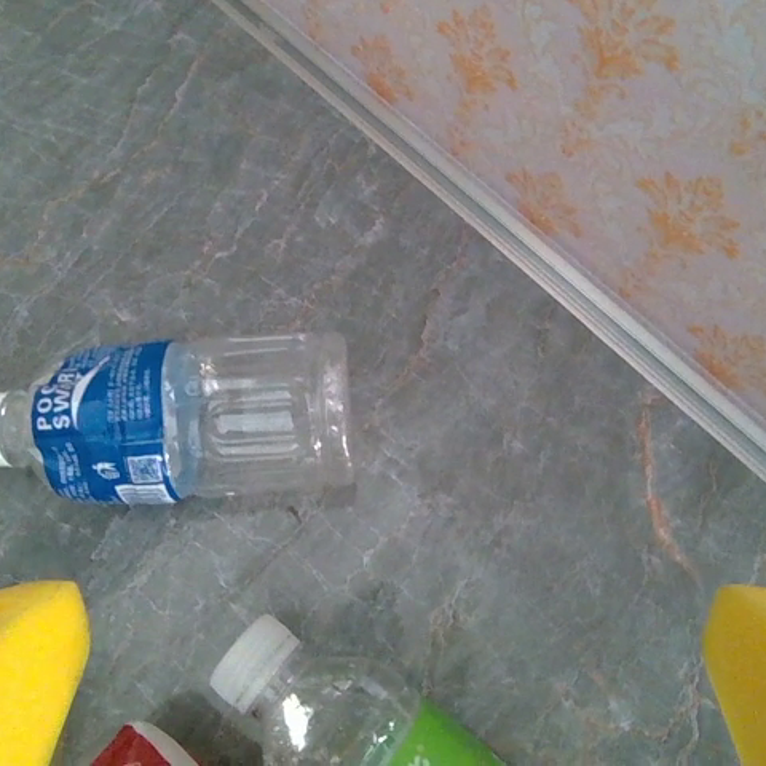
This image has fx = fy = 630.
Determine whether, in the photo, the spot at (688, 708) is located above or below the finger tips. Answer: Below
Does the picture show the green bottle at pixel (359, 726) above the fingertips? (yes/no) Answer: No
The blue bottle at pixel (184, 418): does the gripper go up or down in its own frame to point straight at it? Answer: down
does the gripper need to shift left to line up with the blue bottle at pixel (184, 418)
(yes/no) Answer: Yes
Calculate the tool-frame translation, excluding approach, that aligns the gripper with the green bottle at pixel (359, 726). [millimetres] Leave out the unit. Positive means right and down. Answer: [-13, 125]
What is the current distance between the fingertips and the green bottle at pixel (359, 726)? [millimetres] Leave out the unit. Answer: 143
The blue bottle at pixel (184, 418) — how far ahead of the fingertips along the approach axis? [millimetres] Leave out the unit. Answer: 141
